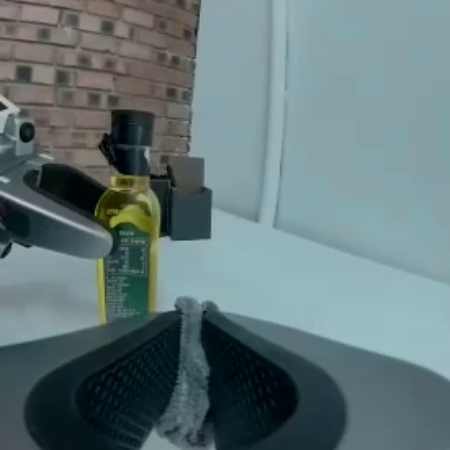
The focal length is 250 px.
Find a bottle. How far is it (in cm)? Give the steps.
Position in the image: (128, 207)
Edge pixels: (95, 216), (159, 216)
Apparent span = 159 - 95 = 64 px
Physical span ≈ 4.6 cm
Depth = focal length × physical span / apparent span = 250 × 4.6 / 64 = 18.0 cm
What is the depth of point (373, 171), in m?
0.412
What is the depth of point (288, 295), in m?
0.299
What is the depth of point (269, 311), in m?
0.265
